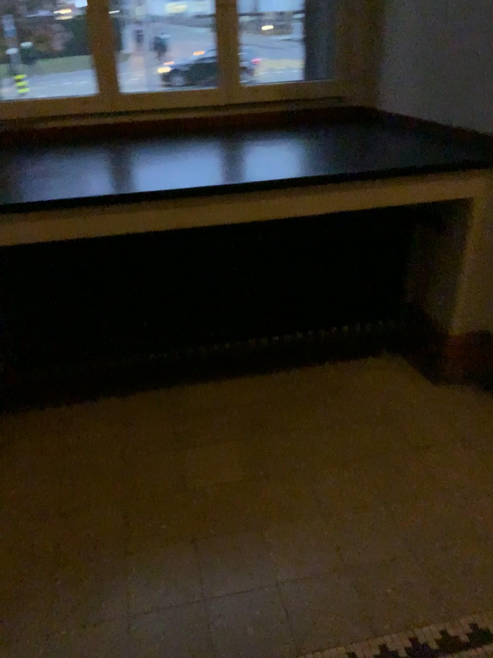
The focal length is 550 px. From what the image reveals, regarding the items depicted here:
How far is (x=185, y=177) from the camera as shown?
80.7 inches

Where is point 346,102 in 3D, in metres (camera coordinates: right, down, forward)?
(0.49, -1.05, 2.64)

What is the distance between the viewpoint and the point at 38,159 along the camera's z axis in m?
2.42

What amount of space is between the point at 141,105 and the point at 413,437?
6.00 feet

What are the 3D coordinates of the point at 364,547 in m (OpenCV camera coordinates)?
(0.34, 0.65, 1.59)

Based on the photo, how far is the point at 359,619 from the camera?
1394 millimetres

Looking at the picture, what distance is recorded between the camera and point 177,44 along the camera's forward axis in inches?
95.6

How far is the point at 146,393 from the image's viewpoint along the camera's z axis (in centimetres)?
229

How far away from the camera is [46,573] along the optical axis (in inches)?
61.1

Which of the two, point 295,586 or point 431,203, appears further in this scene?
point 431,203

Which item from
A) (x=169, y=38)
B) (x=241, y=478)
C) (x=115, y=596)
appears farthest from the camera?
(x=169, y=38)

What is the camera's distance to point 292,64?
3170mm

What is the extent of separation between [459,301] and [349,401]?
574mm

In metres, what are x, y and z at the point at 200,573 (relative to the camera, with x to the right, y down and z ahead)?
(-0.13, 0.70, 1.53)

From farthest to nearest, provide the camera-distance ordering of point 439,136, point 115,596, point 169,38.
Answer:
point 169,38 > point 439,136 > point 115,596

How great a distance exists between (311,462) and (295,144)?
1.58m

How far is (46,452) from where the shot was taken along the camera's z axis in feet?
6.56

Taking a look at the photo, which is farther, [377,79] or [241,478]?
[377,79]

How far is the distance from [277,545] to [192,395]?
2.66 feet

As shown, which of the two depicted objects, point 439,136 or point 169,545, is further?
point 439,136

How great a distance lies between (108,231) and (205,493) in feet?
2.95

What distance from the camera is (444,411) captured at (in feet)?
6.96

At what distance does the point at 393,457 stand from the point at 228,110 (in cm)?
171
